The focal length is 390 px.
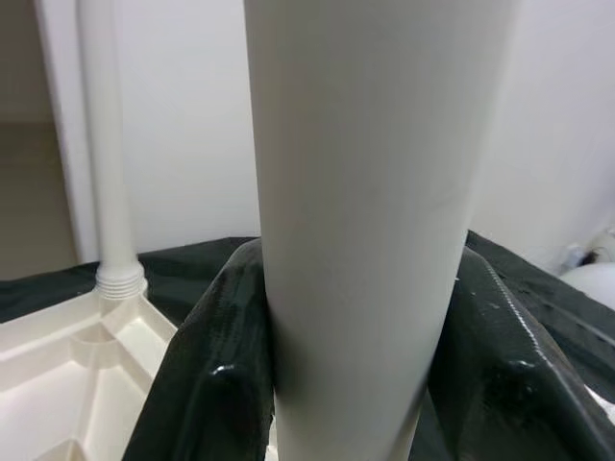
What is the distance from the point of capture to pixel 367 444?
0.074 m

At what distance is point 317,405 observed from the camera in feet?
0.228

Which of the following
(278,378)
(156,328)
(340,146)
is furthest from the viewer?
(156,328)

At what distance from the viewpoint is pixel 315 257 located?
5.7 centimetres

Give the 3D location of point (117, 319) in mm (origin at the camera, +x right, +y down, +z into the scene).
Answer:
(-229, 107, 468)

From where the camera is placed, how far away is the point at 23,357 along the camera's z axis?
0.405 meters

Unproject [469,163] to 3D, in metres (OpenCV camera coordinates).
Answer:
(0.022, -0.009, 0.055)

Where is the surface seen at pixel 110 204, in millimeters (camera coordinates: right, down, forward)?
(-238, -31, 471)

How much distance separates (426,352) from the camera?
0.066 metres

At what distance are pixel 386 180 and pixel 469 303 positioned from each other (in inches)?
1.03

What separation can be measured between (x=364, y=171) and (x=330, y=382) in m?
0.036

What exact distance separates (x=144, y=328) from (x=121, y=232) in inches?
4.81

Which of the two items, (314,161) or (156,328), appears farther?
(156,328)

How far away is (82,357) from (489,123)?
46.6cm

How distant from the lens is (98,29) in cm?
38.7

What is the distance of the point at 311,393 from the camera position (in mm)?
69

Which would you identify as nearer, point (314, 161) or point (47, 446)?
point (314, 161)

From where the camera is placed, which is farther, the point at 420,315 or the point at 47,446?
the point at 47,446

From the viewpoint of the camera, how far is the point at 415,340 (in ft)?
0.204

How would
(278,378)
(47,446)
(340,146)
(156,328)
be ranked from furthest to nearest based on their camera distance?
(156,328)
(47,446)
(278,378)
(340,146)

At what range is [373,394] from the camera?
0.066 metres

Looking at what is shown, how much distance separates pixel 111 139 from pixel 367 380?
0.470 meters
